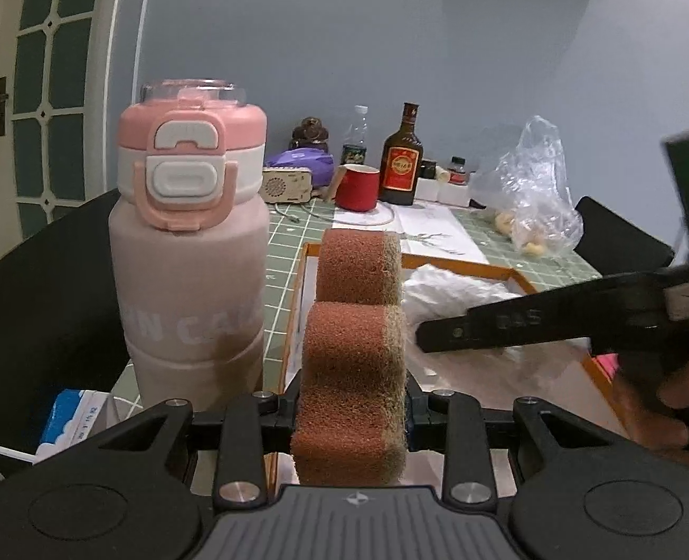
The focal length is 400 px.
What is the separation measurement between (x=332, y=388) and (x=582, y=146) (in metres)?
1.29

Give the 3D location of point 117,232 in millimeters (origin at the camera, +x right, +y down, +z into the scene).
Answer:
(-97, -21, 148)

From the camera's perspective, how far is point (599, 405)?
0.21 meters

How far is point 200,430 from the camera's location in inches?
3.68

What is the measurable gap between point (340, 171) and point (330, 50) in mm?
410

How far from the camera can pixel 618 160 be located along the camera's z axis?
1061mm

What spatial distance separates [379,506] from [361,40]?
1.11 metres

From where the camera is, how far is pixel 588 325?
0.415ft

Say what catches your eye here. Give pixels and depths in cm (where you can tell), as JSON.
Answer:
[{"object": "wrinkled clear plastic bag", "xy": [534, 185]}, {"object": "scouring sponge", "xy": [355, 353], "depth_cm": 11.3}, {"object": "matte pink water bottle", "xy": [191, 259]}, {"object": "amber glass bottle", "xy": [401, 164]}, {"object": "green gridded tablecloth", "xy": [552, 264], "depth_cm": 75.3}, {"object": "glossy red mug", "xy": [356, 188], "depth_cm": 82.3}]

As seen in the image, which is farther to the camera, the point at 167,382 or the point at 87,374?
the point at 87,374

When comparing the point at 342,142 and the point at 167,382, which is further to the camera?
the point at 342,142

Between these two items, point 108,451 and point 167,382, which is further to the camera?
point 167,382

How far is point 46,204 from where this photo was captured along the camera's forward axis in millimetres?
1231

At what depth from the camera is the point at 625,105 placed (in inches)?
38.26

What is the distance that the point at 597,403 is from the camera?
218mm

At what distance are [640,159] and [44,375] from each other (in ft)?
5.26

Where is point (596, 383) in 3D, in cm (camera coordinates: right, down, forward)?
(17.6, 7.2, 22.8)

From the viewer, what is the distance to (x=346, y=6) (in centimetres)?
88.0
